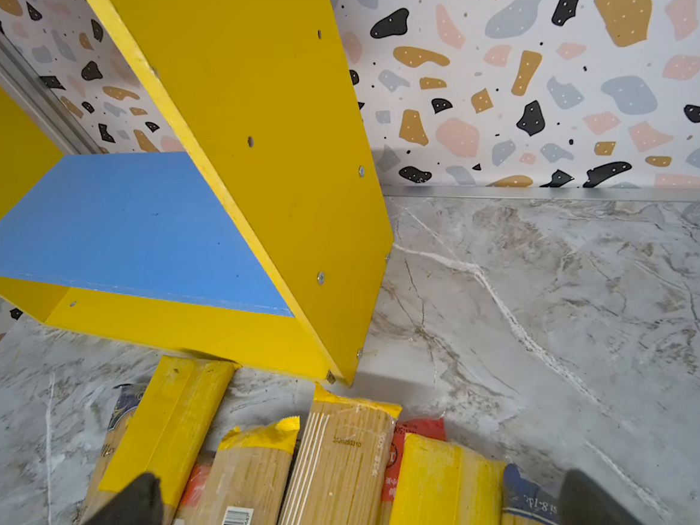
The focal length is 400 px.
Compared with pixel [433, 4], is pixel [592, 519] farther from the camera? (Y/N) N
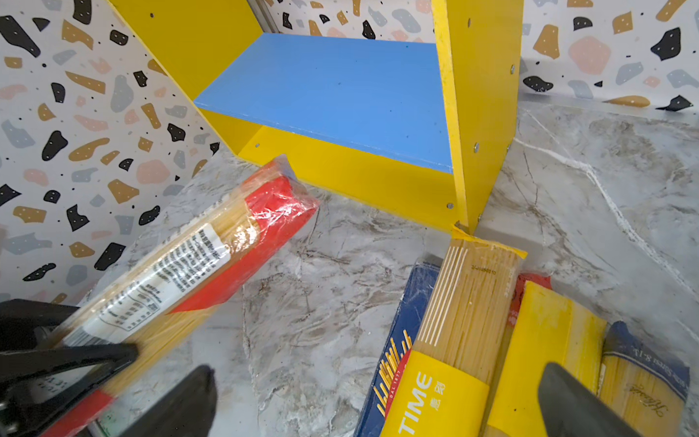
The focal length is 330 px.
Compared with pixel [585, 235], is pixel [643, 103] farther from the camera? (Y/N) Y
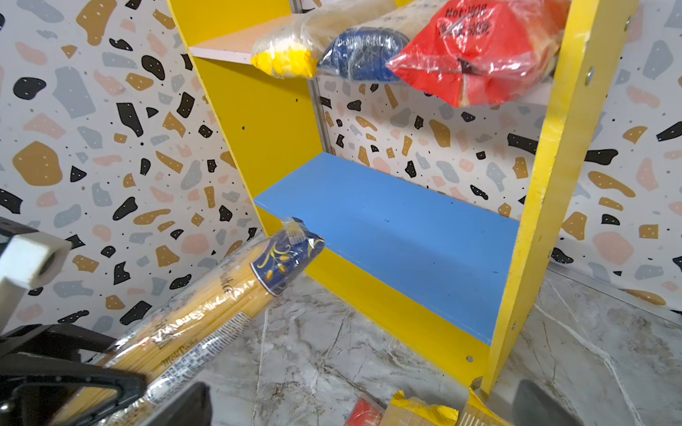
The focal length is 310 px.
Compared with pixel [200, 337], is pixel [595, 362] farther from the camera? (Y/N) Y
